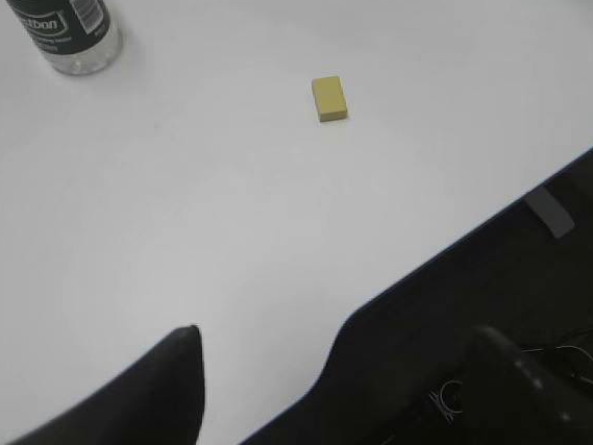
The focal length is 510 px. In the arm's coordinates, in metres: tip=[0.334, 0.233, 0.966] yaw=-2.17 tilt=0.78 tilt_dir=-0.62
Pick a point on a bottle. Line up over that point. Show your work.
Bottle: pixel (74, 30)
Where the gripper would land: (310, 439)
Offset right in the image: about -0.173 m
Offset up in the image: about 0.249 m
Image right, in the arm's axes = (cos(yaw), sin(yaw)) = (cos(-2.17), sin(-2.17)) = (-0.564, -0.826)
Image up, in the arm's axes = (-sin(yaw), cos(yaw)) = (0.826, -0.564)
Move = offset right * image right + offset up * image up = -0.173 * (-0.564, -0.826) + 0.249 * (0.826, -0.564) = (0.303, 0.002) m
Goal = tip + move = (0.334, 0.233) + (0.303, 0.002) = (0.637, 0.235) m
Distance to move = sqrt(0.303^2 + 0.002^2) = 0.303 m
Already lined up (within 0.02 m)? 0.303 >= 0.02, so no
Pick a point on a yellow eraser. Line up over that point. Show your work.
Yellow eraser: pixel (328, 94)
Where the gripper would land: (310, 439)
Offset right in the image: about 0.005 m
Offset up in the image: about 0.225 m
Image right, in the arm's axes = (cos(yaw), sin(yaw)) = (cos(-2.17), sin(-2.17)) = (-0.564, -0.826)
Image up, in the arm's axes = (-sin(yaw), cos(yaw)) = (0.826, -0.564)
Move = offset right * image right + offset up * image up = 0.005 * (-0.564, -0.826) + 0.225 * (0.826, -0.564) = (0.183, -0.131) m
Goal = tip + move = (0.334, 0.233) + (0.183, -0.131) = (0.517, 0.102) m
Distance to move = sqrt(0.183^2 + (-0.131)^2) = 0.225 m
Already lined up (within 0.02 m)? 0.225 >= 0.02, so no
